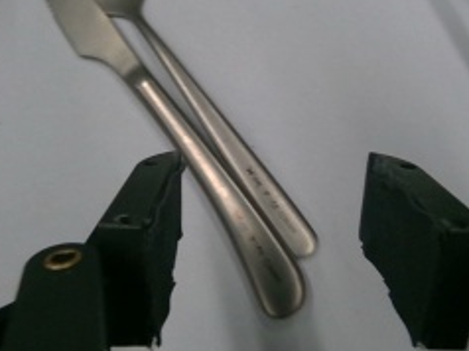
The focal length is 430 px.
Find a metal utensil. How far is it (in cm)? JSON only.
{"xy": [87, 26], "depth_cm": 19.6}
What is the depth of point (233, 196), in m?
0.16
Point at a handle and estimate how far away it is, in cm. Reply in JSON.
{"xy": [268, 265], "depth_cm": 14.8}
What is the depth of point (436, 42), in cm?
18.7
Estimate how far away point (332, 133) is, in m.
0.17
